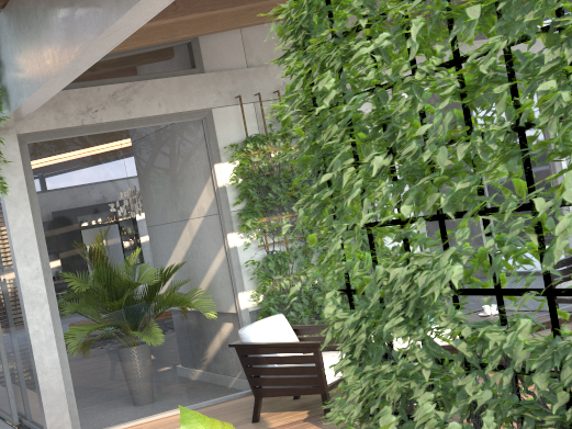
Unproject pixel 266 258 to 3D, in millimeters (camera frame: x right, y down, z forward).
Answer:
(-183, 400, 8872)

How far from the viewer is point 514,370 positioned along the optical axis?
8.93 ft

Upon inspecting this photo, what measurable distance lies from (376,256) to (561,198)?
101cm

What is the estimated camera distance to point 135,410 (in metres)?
8.44

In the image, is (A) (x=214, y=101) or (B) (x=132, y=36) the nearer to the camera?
(B) (x=132, y=36)

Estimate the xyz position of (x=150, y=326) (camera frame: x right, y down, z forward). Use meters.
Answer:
(-1.20, 0.99, 8.55)

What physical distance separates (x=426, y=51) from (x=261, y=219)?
6.15 meters

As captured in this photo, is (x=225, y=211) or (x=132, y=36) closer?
(x=132, y=36)

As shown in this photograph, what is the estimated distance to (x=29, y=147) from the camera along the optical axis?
818 centimetres

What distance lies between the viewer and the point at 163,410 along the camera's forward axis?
8.55 meters

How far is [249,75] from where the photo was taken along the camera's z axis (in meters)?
9.11

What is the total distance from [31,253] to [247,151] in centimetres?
216

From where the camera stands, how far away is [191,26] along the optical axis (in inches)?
328

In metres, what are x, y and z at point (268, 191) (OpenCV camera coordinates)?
(-0.16, -0.21, 8.86)

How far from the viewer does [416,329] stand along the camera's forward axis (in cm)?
304

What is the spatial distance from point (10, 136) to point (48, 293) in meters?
1.36

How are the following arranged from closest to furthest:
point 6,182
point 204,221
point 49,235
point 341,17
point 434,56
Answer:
point 434,56, point 341,17, point 6,182, point 49,235, point 204,221

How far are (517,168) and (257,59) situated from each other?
6.89 m

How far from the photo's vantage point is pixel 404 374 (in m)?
3.23

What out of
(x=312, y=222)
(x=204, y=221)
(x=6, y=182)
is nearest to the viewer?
(x=312, y=222)

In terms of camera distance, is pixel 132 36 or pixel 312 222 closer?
pixel 312 222

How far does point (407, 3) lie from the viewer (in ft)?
9.27

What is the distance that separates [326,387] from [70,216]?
2685 mm
